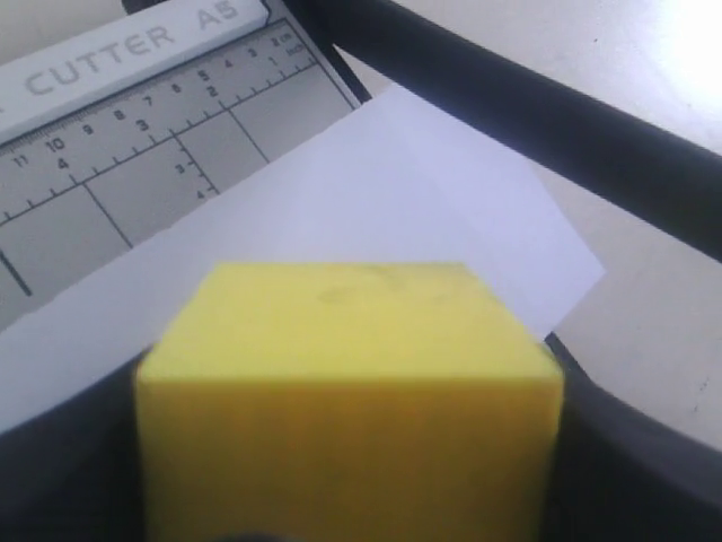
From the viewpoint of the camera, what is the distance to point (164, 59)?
0.171m

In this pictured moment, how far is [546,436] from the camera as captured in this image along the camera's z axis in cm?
8.4

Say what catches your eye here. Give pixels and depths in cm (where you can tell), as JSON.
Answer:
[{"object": "yellow cube", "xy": [351, 374]}, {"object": "paper", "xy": [372, 192], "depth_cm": 19.3}, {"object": "cutter blade", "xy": [542, 125], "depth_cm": 15.3}]

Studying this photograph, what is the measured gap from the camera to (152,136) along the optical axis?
0.560 ft

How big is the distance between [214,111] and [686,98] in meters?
0.270

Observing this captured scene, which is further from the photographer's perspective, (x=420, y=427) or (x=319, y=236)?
(x=319, y=236)

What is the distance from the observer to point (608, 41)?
310mm

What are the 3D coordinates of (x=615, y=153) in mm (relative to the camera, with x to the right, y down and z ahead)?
(65, -24, 141)

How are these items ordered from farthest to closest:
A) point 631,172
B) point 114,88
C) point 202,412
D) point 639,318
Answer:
point 639,318, point 114,88, point 631,172, point 202,412

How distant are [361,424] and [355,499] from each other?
12 millimetres

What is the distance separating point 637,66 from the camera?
31.1 centimetres

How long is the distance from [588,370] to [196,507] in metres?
0.199

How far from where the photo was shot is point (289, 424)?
8.0cm

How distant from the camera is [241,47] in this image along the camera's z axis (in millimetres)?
190

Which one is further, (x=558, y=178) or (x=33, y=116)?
(x=558, y=178)

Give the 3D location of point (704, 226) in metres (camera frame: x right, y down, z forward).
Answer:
(0.082, -0.005, 0.133)

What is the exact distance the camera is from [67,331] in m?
0.148
